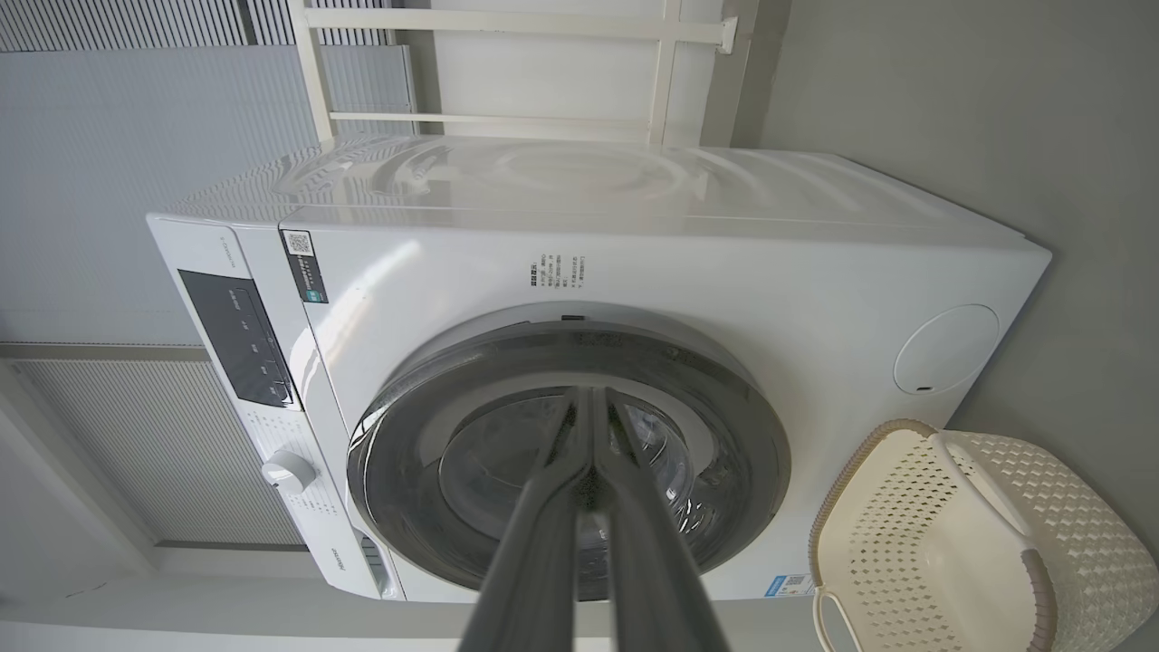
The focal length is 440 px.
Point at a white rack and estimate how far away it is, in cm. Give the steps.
Position in the image: (662, 30)
Edge pixels: (303, 71), (672, 71)
Size in pixels = 672 - 303 = 369 px
Real size ≈ 81.7 cm
Depth = focal length * real size / size in pixels = 440 * 81.7 / 369 = 97.4 cm
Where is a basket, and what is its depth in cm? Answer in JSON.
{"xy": [975, 555], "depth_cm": 48.2}
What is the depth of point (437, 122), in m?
1.103
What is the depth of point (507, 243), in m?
0.356
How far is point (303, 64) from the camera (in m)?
0.933
